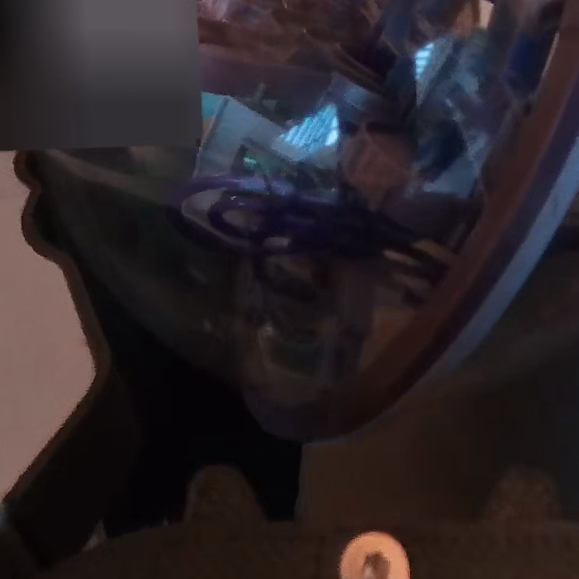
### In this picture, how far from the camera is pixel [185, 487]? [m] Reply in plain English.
Roughly 0.335 m from the viewpoint.

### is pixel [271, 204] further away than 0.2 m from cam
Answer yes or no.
No

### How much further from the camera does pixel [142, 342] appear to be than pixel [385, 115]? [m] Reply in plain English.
My estimate is 0.250 m.

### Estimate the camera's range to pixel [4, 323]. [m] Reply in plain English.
Somewhere near 0.086 m.

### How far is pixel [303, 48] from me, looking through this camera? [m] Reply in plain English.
Depth: 0.091 m.

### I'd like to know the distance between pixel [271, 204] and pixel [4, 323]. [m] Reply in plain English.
Estimated: 0.040 m.

